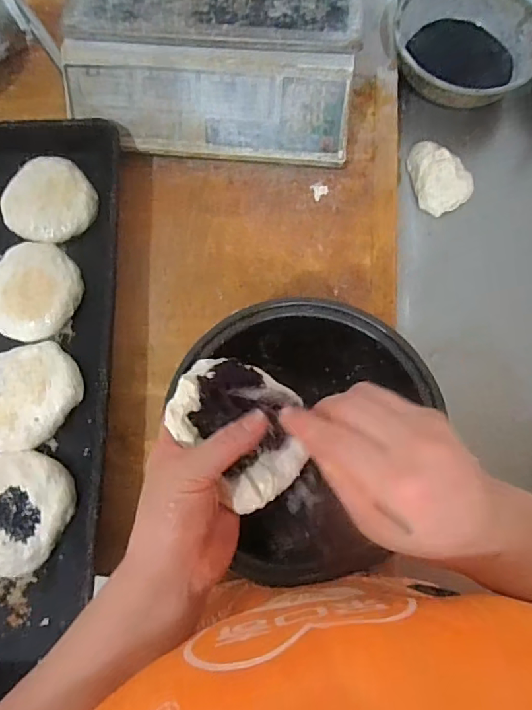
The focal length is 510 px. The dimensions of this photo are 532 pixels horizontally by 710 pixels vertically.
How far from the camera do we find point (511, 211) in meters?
0.675

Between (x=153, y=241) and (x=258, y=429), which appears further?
(x=153, y=241)

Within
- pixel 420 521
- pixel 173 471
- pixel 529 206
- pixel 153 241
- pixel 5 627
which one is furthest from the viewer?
pixel 529 206

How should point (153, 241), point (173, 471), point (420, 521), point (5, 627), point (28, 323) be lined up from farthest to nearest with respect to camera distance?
point (153, 241) > point (28, 323) > point (5, 627) > point (173, 471) > point (420, 521)

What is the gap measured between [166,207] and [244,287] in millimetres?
146

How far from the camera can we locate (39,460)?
0.512 metres

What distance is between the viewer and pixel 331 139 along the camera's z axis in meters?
0.606

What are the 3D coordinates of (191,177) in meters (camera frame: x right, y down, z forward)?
(-0.094, -0.224, 0.642)

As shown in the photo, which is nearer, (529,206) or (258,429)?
(258,429)

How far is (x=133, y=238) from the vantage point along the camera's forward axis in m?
0.613

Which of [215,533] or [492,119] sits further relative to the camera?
[492,119]

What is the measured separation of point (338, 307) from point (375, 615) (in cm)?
25.4

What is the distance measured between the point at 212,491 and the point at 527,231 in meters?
0.561

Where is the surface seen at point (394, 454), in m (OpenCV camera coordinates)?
(0.069, 0.053, 0.278)

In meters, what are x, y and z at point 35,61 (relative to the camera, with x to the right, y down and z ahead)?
(-0.322, -0.409, 0.705)

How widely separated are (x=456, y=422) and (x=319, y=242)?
26.8cm

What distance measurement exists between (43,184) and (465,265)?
20.44 inches

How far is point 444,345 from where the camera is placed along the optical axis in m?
0.619

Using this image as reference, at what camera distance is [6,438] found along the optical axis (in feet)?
1.694

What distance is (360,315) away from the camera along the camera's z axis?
45.0 centimetres

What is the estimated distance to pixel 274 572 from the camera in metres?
0.394

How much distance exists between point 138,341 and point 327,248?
0.816 feet

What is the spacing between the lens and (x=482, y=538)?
28.9 cm
